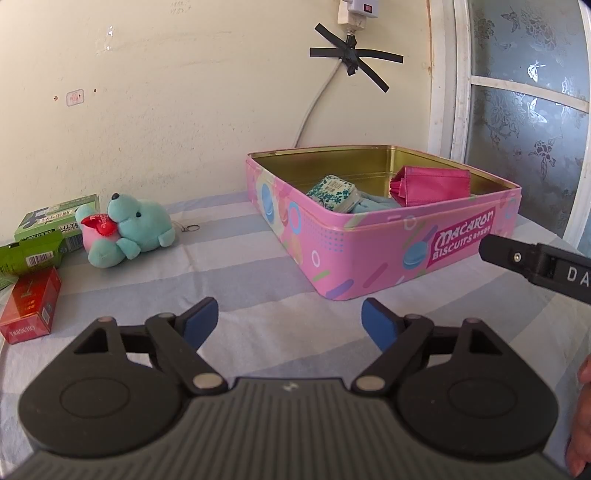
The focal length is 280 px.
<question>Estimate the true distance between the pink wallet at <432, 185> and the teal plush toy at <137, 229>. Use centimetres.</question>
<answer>The actual distance between the pink wallet at <432, 185> and the teal plush toy at <137, 229> is close to 33.8 centimetres.</answer>
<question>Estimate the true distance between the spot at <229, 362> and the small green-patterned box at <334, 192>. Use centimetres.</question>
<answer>The actual distance between the spot at <229, 362> and the small green-patterned box at <334, 192> is close to 18.6 centimetres.</answer>
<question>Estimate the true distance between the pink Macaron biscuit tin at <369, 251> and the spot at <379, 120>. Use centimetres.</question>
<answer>The actual distance between the pink Macaron biscuit tin at <369, 251> and the spot at <379, 120> is close to 44.3 centimetres.</answer>
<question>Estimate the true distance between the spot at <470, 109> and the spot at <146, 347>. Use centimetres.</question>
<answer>The actual distance between the spot at <470, 109> and the spot at <146, 347> is close to 72.5 centimetres.</answer>
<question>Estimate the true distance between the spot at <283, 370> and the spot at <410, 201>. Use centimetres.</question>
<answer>The actual distance between the spot at <283, 370> and the spot at <410, 201> is close to 25.0 centimetres.</answer>
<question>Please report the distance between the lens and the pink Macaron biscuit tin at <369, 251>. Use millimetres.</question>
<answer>The pink Macaron biscuit tin at <369, 251> lies at roughly 194 millimetres from the camera.</answer>
